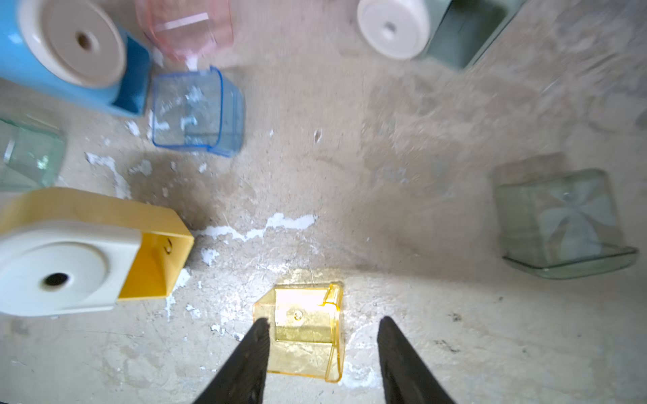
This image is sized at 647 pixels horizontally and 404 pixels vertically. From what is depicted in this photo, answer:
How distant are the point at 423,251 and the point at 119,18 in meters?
0.321

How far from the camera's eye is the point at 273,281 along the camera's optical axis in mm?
183

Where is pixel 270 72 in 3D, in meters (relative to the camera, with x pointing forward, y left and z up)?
(0.185, 0.042, 0.098)

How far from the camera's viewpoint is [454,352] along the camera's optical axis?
165 mm

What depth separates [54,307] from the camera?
0.115m

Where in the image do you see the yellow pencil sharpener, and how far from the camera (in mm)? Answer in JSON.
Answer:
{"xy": [87, 224], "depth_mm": 121}

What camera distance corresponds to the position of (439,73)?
6.62 inches

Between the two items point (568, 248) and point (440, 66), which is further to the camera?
point (440, 66)

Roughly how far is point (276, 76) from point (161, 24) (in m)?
0.092

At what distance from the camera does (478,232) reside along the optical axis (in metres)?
0.164

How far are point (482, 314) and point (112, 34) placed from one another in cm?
31.2

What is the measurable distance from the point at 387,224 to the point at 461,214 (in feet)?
0.174

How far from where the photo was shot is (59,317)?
0.686 feet

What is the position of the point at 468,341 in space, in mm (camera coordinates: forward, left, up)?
(164, -106, -94)

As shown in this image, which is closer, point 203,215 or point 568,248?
point 568,248

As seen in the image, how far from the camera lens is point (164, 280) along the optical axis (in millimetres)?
175

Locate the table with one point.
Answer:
[420, 349]

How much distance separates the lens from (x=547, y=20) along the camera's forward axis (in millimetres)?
159

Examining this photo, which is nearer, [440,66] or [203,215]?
[440,66]

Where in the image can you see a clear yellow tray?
(304, 332)
